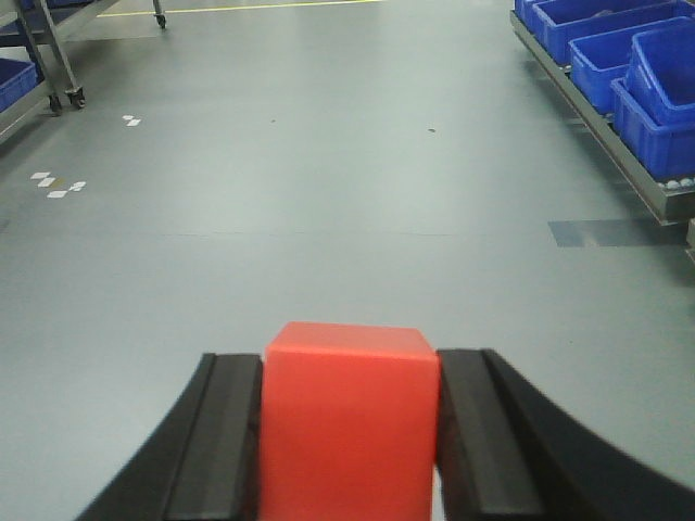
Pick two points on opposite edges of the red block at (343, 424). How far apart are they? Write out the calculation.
Physical size ≈ 3.5 cm
Endpoints: (260, 420), (436, 430)
Apparent size = √((436 - 260)² + (430 - 420)²) = 176 px
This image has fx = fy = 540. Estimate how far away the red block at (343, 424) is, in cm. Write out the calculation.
Distance from the camera = focal length × physical size / apparent size = 540 × 3.5 / 176 = 10.7 cm
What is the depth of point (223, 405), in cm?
10.0
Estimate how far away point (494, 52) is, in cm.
278.8
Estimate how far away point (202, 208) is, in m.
1.92
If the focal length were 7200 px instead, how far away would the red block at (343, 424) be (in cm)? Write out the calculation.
Distance from the camera = focal length × physical size / apparent size = 7200 × 3.5 / 176 = 143.2 cm
